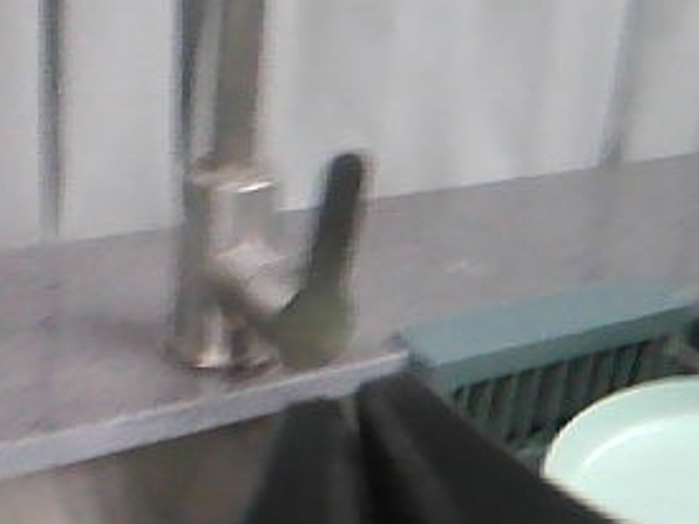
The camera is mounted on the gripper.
Operator: Check whether the distance from the camera to the surface at (642,264) is below 30 centimetres. (Y/N)
Robot: N
Operator: Check whether the distance from the camera to the surface at (127,350) is below 70 centimetres. (Y/N)
Robot: Y
Operator: Check whether the distance from the camera to the surface at (3,160) is below 30 centimetres. (Y/N)
Robot: N
Operator: Check whether the distance from the camera to the surface at (538,99) is below 61 centimetres. (Y/N)
Robot: N
Operator: Check whether the distance from the camera to the surface at (593,226) is below 200 centimetres. (Y/N)
Robot: Y
Operator: Check whether the distance from the camera to the surface at (621,39) is below 50 centimetres. (Y/N)
Robot: N
Operator: What is the distance between the surface at (127,350) and the surface at (621,39), measured point to point?
Robot: 45.3 centimetres
Operator: What's the depth to the surface at (363,74)?
Robot: 77.7 centimetres
